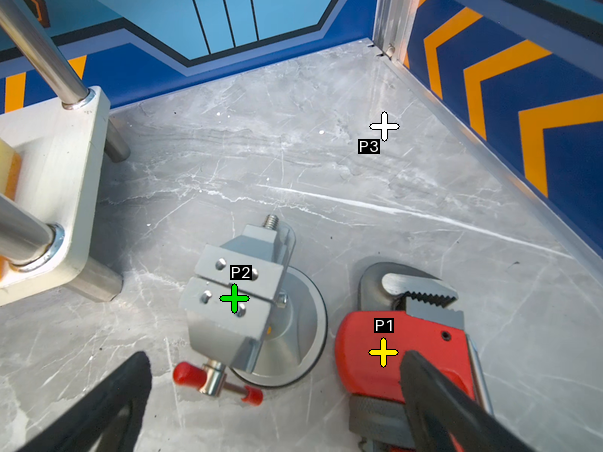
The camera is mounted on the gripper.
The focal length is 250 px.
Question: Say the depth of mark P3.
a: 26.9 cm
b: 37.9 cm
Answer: a: 26.9 cm

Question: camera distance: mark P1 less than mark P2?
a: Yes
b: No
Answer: b: No

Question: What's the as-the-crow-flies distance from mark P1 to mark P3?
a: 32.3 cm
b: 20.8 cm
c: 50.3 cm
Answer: b: 20.8 cm

